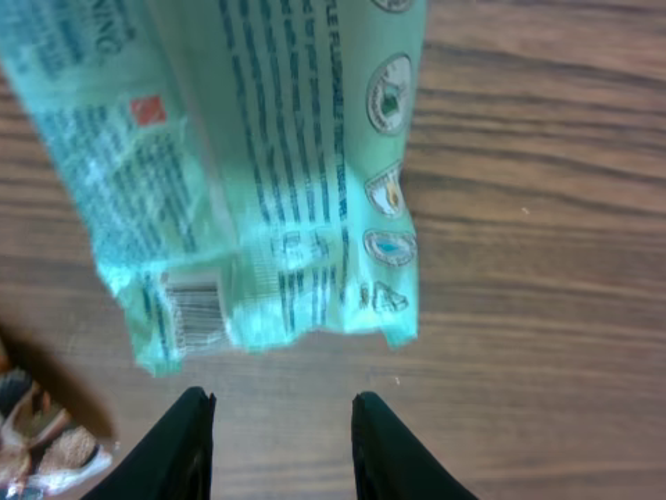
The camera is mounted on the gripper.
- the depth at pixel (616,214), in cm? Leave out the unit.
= 13.1
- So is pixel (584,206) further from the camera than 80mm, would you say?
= yes
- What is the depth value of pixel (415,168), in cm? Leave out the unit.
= 11.7
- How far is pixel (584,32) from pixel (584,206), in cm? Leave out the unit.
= 4.6
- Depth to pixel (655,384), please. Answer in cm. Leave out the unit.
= 17.5
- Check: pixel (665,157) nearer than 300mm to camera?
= yes
